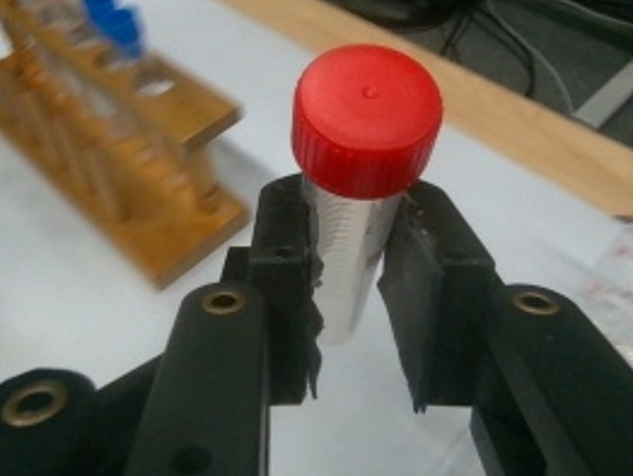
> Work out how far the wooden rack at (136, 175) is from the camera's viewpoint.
approx. 31.3 cm
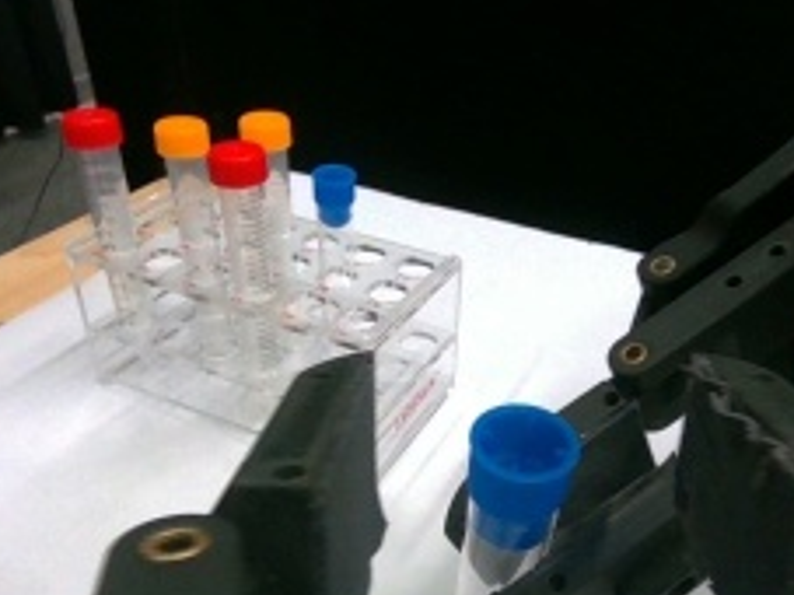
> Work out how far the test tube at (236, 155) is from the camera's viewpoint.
approx. 27.1 cm
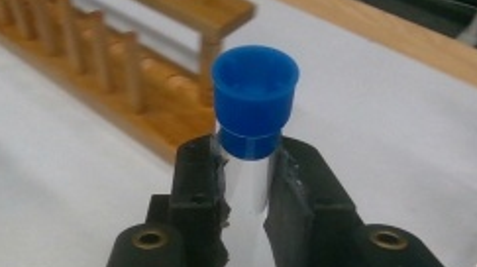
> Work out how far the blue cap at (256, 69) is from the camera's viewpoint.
approx. 6.9 cm
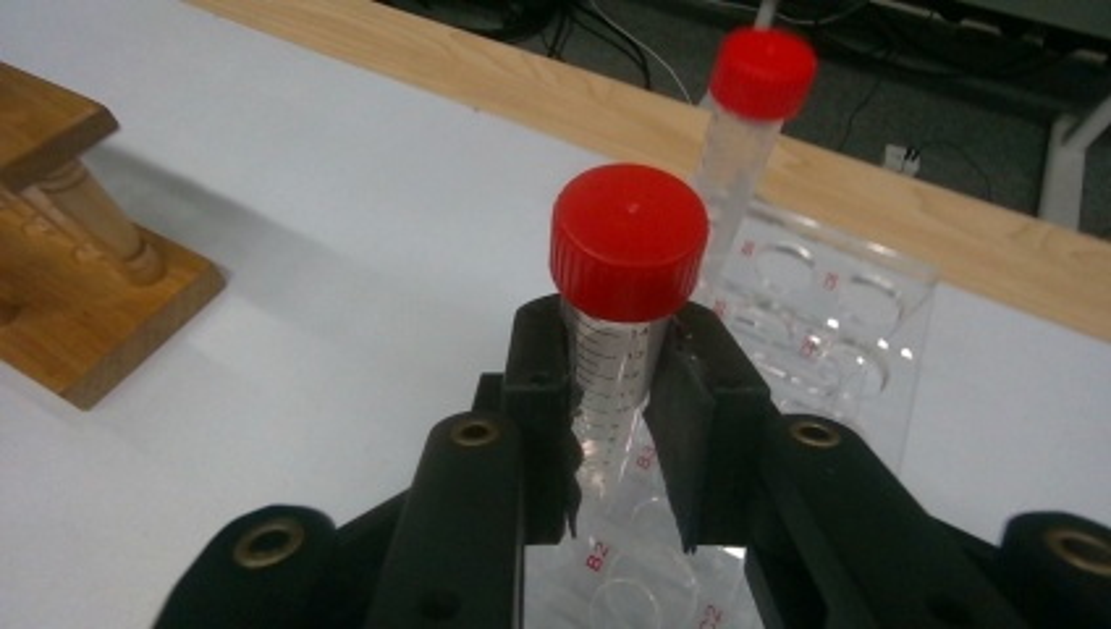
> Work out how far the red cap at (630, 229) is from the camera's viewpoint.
approx. 6.1 cm
